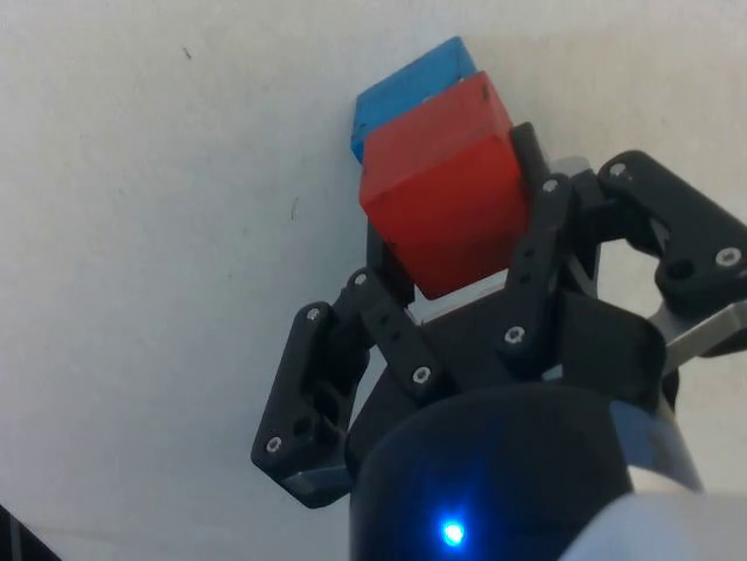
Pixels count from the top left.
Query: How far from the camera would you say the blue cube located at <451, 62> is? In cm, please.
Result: 27.2 cm.
